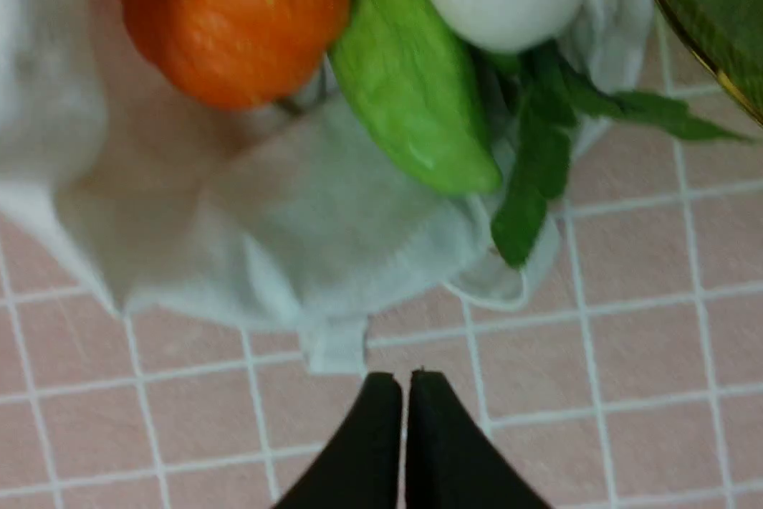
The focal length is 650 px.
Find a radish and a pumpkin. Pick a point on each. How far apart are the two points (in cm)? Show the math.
Radish: at (506, 22), depth ≈ 17.4 cm
Pumpkin: at (236, 45), depth ≈ 19.1 cm
Gap in the image plane ≈ 7.7 cm
Depth gap = 19.1 − 17.4 = 1.7 cm
Straight-line distance = √(gap in the image plane² + depth gap²) = √(7.7² + 1.7²) = 7.9 cm
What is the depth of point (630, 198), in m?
0.270
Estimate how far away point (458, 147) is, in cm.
20.0
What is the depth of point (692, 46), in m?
0.239
